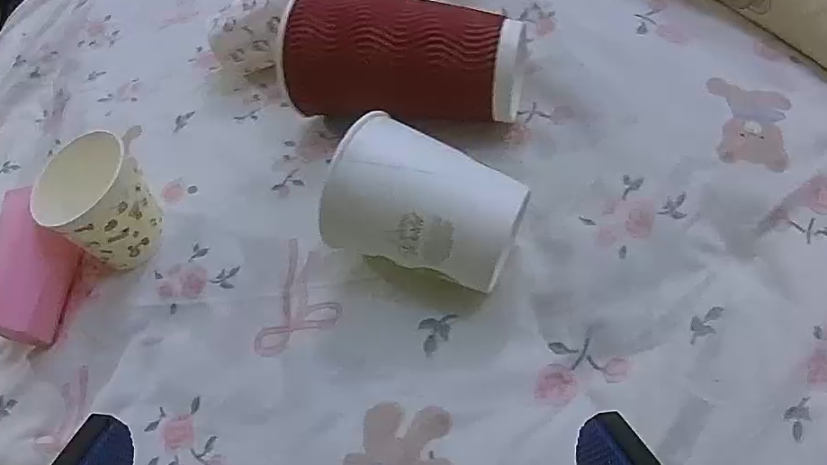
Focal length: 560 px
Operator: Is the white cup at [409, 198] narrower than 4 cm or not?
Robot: No.
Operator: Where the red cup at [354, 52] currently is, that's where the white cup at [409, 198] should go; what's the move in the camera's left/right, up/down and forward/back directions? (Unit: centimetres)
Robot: Left: 2.3 cm; up: 8.6 cm; forward: 5.2 cm.
